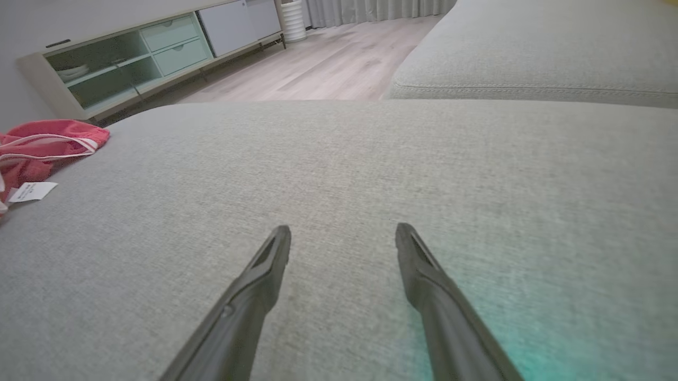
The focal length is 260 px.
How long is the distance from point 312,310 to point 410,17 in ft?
12.186

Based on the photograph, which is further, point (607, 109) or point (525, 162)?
point (607, 109)

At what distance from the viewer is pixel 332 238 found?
0.125 metres

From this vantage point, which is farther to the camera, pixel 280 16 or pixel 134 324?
pixel 280 16

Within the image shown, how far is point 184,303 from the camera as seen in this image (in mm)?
114

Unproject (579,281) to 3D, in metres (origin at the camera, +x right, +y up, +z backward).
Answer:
(0.085, -0.025, -0.090)

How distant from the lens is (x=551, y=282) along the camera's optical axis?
9.2 cm

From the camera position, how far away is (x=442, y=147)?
16.7 cm

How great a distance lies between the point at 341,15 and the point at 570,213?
155.74 inches

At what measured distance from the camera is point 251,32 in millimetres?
2243

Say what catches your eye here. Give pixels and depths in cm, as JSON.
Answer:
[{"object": "cushion", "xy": [339, 159], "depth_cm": 17.7}, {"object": "low cabinet", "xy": [132, 59], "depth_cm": 158.4}, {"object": "garment", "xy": [48, 137], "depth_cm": 28.0}, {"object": "wood floor", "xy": [328, 69], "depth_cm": 179.5}]

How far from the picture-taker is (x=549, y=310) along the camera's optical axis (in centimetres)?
8.5

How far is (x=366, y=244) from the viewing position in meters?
0.118

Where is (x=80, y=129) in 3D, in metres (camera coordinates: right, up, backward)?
(-0.320, 0.102, -0.310)

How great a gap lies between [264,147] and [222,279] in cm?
12.6

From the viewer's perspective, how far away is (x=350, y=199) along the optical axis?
14.3 cm

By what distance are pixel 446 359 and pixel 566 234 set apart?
8.4cm

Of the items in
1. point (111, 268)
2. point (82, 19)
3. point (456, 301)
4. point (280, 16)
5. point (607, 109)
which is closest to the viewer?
point (456, 301)
